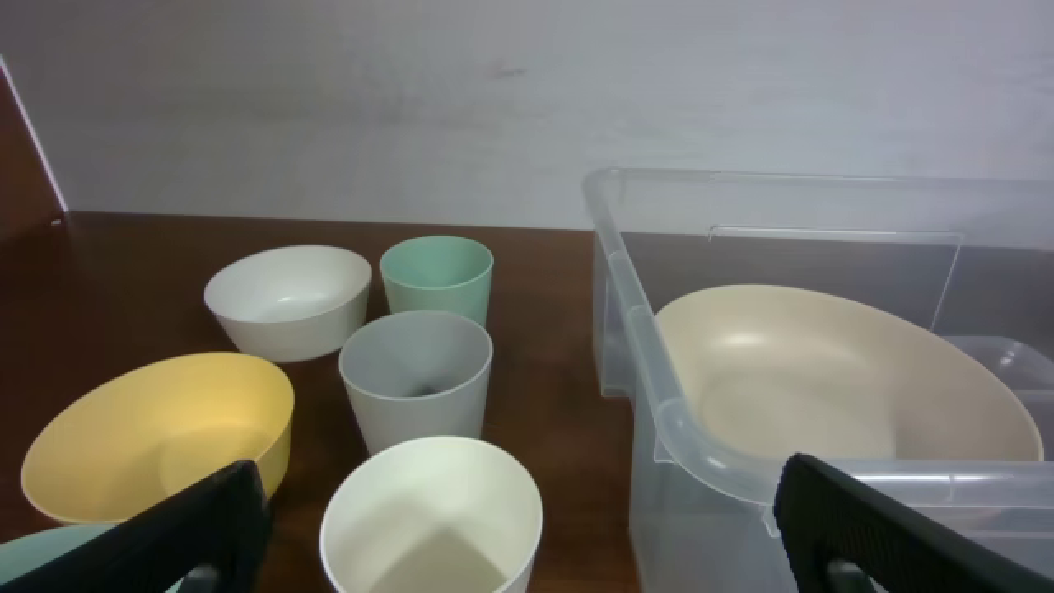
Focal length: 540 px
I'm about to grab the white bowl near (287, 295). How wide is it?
around 11.2cm
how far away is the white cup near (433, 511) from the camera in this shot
around 23.2cm
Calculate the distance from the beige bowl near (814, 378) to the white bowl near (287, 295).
around 41.1cm
